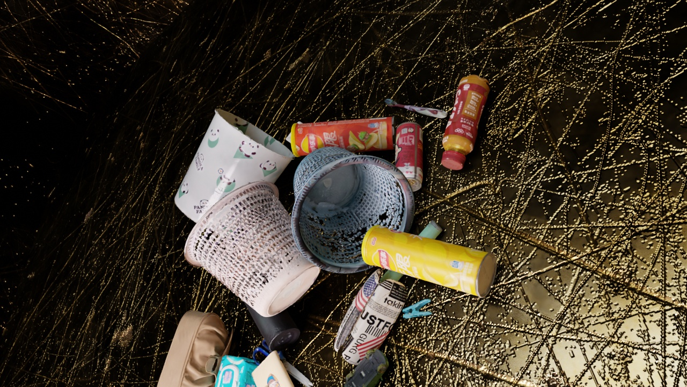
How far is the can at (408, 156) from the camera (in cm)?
96.2
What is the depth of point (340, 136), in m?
0.996
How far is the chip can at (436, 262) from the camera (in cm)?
79.9
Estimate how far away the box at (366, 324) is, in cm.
85.3
